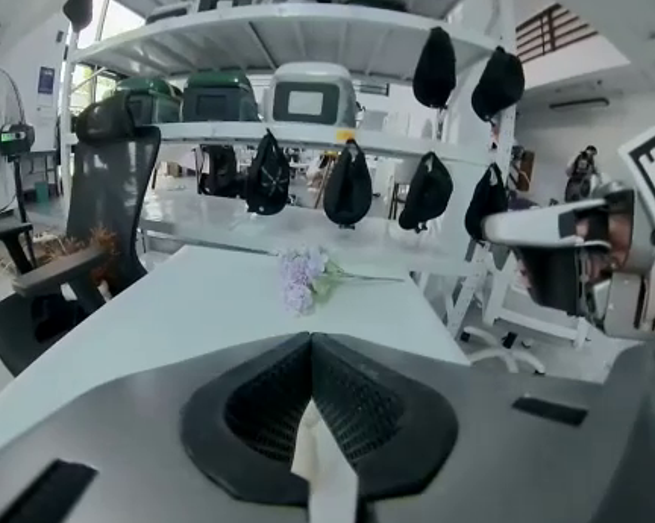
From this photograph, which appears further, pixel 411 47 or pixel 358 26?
pixel 411 47

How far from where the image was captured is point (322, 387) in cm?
10.6

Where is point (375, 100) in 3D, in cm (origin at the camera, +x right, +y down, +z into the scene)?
(117.8, -362.6, 442.7)

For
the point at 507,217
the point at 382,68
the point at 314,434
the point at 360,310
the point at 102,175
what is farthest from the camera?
the point at 382,68

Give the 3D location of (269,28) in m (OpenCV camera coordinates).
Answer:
(-0.203, -0.876, 0.577)

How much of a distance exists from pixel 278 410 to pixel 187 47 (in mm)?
1336

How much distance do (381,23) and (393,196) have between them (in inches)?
51.47

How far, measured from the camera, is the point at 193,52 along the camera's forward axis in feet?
2.343

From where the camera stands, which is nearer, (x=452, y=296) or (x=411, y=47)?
(x=411, y=47)

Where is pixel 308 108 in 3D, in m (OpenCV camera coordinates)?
(-0.057, -0.519, 0.668)

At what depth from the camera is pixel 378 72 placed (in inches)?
38.48

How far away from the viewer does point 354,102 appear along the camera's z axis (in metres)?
0.702

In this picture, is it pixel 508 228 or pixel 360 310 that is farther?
pixel 360 310

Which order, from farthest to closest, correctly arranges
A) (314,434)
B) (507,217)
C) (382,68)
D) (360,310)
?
(382,68)
(360,310)
(314,434)
(507,217)

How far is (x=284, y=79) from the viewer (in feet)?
2.069

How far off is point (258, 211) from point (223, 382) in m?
0.697

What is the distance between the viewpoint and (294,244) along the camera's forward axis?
0.807 meters

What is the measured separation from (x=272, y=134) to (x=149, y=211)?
71.8 cm

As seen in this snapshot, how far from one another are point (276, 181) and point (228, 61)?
36.30 inches

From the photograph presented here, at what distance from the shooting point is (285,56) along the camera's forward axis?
2.790ft

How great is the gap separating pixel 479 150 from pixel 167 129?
111.3 centimetres

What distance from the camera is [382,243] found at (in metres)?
0.936

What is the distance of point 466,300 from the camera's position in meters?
0.916
